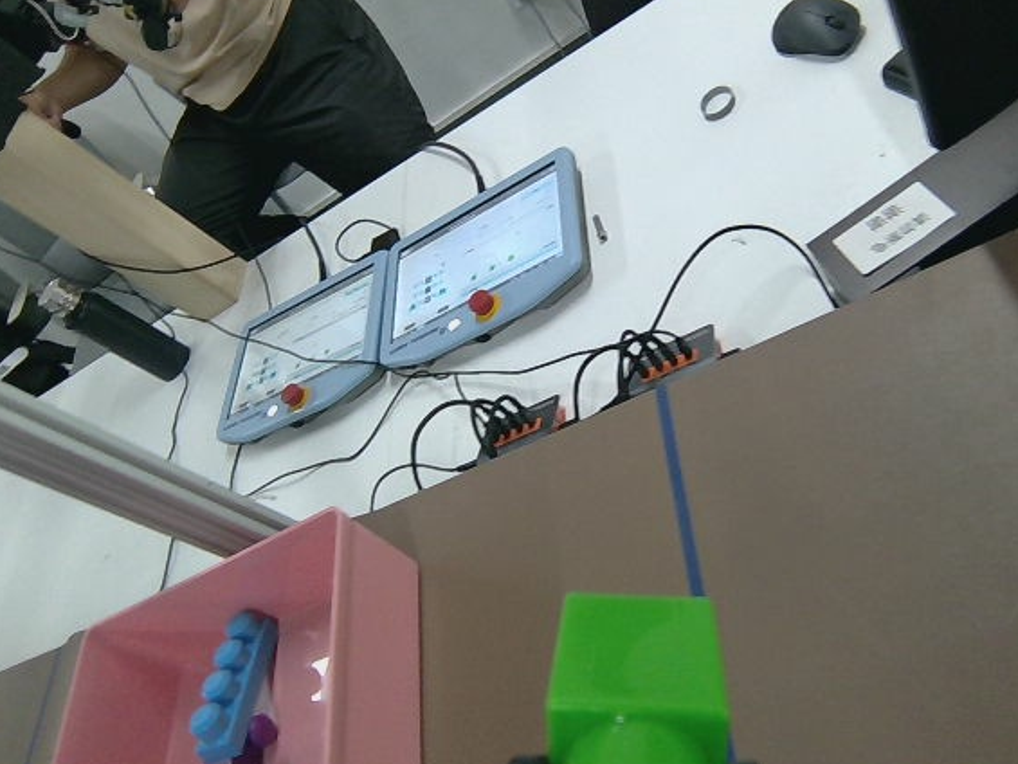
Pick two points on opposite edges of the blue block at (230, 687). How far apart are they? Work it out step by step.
Real size ≈ 4.3 cm
Edge pixels: (207, 679), (256, 696)
Size in pixels = √((256 - 207)² + (696 - 679)²) = 52 px
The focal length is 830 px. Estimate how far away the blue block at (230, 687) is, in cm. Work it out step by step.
Depth = focal length · real size / size in pixels = 830 · 4.3 / 52 = 68.6 cm
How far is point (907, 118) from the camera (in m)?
0.798
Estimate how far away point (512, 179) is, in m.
1.059
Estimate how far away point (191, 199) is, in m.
1.531
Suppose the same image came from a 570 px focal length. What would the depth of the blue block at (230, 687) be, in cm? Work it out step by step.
Depth = focal length · real size / size in pixels = 570 · 4.3 / 52 = 47.1 cm
